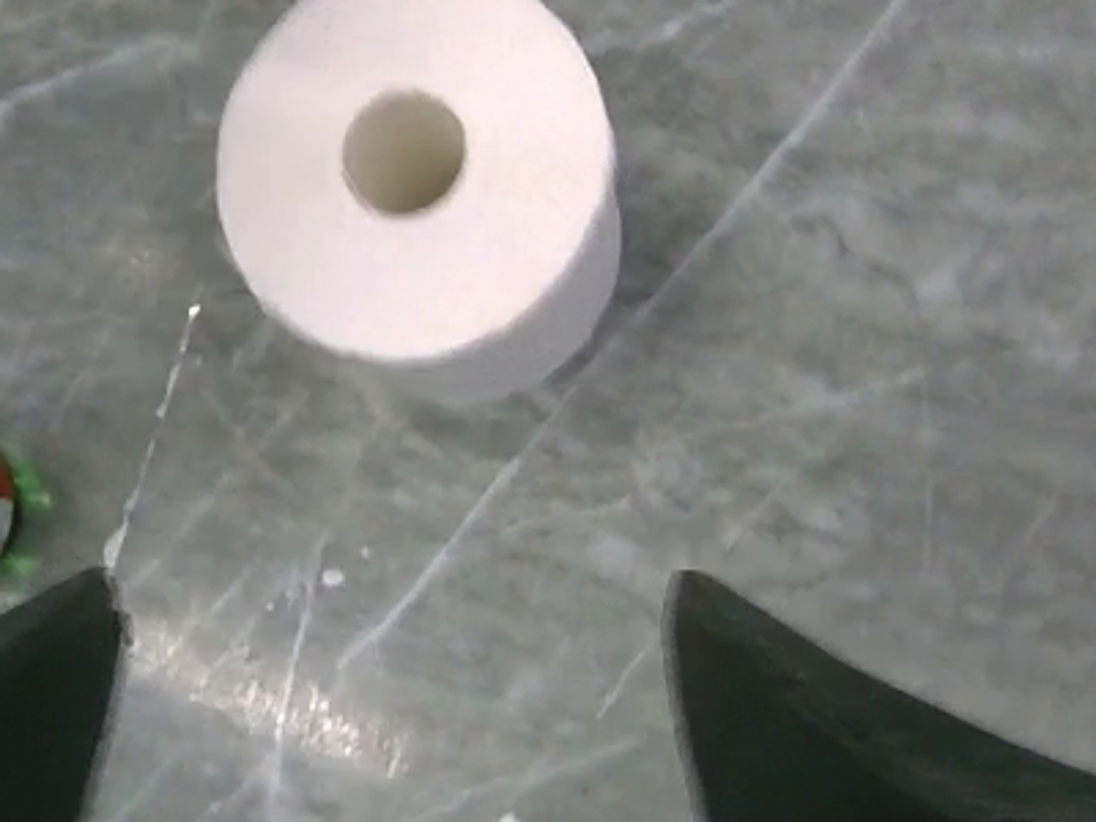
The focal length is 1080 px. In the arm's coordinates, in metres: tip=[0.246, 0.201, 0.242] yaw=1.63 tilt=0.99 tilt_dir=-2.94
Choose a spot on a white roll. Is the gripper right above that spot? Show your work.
White roll: pixel (417, 143)
Going straight down, the gripper lands at: (571, 581)
Offset right in the picture ≈ -0.031 m
Offset up in the picture ≈ 0.123 m
Picture right, in the arm's axes = (cos(yaw), sin(yaw)) = (cos(1.63), sin(1.63)) = (-0.059, 0.998)
Picture up, in the arm's axes = (-sin(yaw), cos(yaw)) = (-0.998, -0.059)
Move = offset right × picture right + offset up × picture up = -0.031 × (-0.059, 0.998) + 0.123 × (-0.998, -0.059) = (-0.121, -0.038) m
Target = tip + move = (0.246, 0.201) + (-0.121, -0.038) = (0.125, 0.163) m
Length of the move = √((-0.121)² + (-0.038)²) = 0.127 m
Lined up (within 0.02 m)? 0.127 ≥ 0.02, so no
